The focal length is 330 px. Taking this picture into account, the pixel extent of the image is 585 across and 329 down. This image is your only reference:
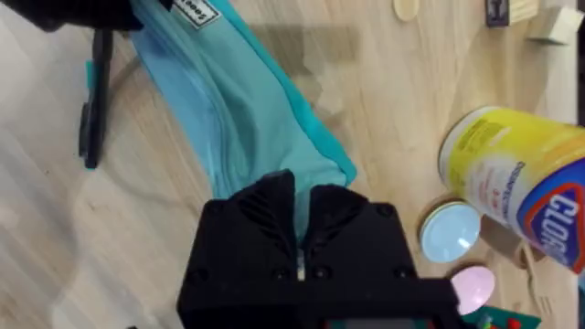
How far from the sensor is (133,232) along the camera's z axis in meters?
0.33

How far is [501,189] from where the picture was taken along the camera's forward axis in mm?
291

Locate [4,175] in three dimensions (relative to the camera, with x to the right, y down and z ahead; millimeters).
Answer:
(-248, 13, 283)

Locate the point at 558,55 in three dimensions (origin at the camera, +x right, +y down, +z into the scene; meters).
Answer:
(0.287, -0.114, 0.366)

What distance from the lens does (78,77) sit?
0.889 feet

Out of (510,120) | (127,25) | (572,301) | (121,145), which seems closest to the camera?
(127,25)

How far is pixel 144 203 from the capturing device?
12.57 inches

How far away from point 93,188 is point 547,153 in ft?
1.27

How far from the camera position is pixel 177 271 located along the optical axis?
35.3 cm

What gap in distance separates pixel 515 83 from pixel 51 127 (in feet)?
1.50

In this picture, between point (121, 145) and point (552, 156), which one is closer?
point (552, 156)

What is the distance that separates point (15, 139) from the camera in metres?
0.28

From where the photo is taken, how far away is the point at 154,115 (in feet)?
0.97

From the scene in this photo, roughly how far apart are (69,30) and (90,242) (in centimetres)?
19.1

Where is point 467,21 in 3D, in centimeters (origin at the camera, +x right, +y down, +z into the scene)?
(16.9, -13.6, 32.9)

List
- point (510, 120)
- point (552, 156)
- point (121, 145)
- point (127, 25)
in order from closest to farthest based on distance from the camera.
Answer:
point (127, 25), point (552, 156), point (121, 145), point (510, 120)

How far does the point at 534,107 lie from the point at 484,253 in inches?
7.84

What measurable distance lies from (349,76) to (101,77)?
0.22 meters

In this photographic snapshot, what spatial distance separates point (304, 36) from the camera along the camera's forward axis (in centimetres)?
30.0

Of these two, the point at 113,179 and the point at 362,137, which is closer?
the point at 113,179

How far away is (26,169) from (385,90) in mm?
333

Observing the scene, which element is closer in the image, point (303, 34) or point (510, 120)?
point (303, 34)

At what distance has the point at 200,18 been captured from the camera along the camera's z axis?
0.23 meters
